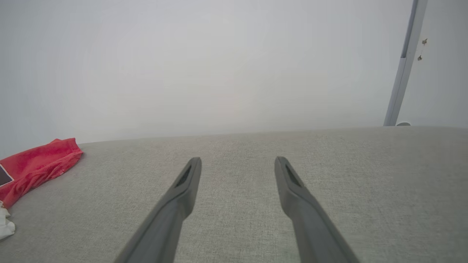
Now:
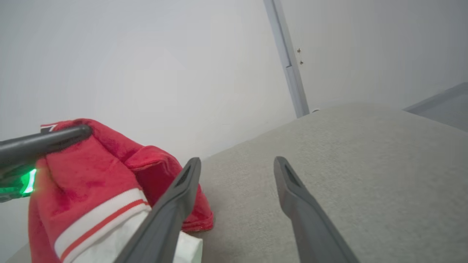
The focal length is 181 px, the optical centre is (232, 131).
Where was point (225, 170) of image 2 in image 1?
[298, 159]
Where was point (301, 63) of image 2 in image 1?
[419, 58]
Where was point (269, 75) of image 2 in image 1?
[374, 60]
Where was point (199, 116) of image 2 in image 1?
[267, 81]
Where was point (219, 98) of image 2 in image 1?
[301, 68]
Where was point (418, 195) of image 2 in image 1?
out of view
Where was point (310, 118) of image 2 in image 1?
[427, 134]
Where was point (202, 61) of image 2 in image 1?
[301, 14]
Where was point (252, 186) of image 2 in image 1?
[345, 198]
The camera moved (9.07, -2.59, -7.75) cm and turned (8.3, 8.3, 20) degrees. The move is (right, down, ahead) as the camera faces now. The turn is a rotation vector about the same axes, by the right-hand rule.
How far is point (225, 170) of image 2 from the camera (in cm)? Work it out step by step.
Match in image 1: (298, 159)
Lens distortion: small
With the camera's turn undone = (298, 159) rotated by (-8.3, -8.3, -20) degrees = (281, 165)
Disparity in x = 281 − 225 = 56 px
Pixels from centre = 281 − 232 = 49 px
Depth = (focal length × move right − pixels from centre × move ahead) / disparity = (181 × 9.07 − 49 × (-7.75)) / 56 = (1641.67 − (-379.75)) / 56 = 2021.42 / 56 = 36.1 cm
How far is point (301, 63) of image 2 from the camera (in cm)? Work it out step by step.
Match in image 1: (419, 58)
Lens distortion: too large to triangulate
Depth by eye ≈ 58.5 cm
